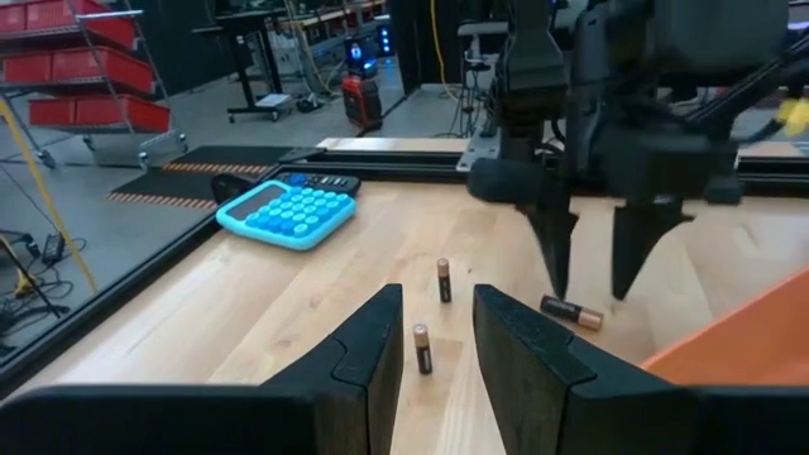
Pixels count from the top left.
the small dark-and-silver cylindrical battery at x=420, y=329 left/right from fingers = Left by 2 millimetres.
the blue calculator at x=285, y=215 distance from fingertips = 414 millimetres.
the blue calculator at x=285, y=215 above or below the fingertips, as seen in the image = Above.
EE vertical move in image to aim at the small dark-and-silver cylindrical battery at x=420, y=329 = Down.
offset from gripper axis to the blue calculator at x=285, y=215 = Left by 159 millimetres, down by 94 millimetres.
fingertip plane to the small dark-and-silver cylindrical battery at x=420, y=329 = 152 millimetres.
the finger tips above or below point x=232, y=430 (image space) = Above.
